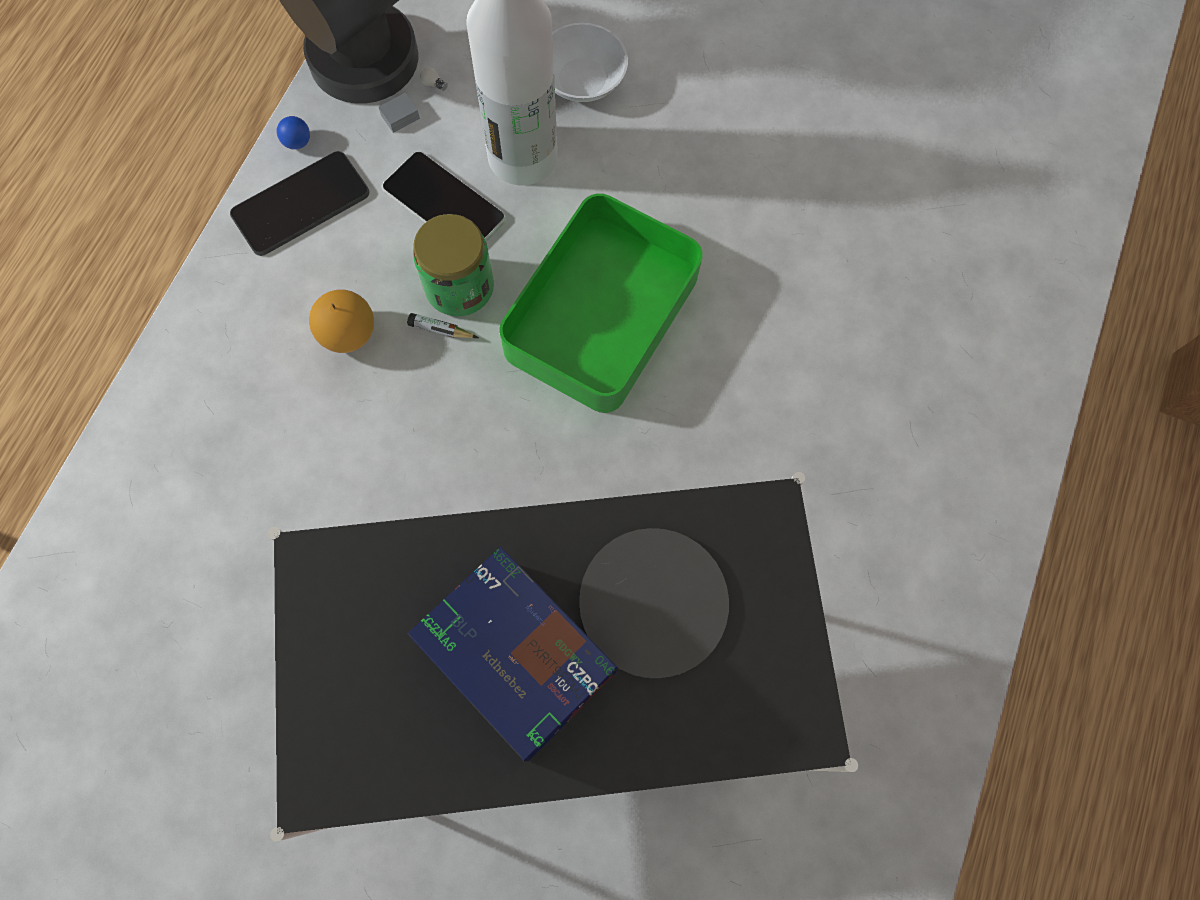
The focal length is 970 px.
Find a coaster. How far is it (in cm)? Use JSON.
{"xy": [654, 603], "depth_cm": 61.3}
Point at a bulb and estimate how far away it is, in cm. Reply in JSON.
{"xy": [432, 79], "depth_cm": 123.4}
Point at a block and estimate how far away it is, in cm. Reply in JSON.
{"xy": [399, 112], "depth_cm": 121.8}
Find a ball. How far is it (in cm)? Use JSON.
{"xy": [293, 132], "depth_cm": 118.6}
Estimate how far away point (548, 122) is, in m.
1.120
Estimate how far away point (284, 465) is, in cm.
109.3
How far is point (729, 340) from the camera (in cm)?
114.9
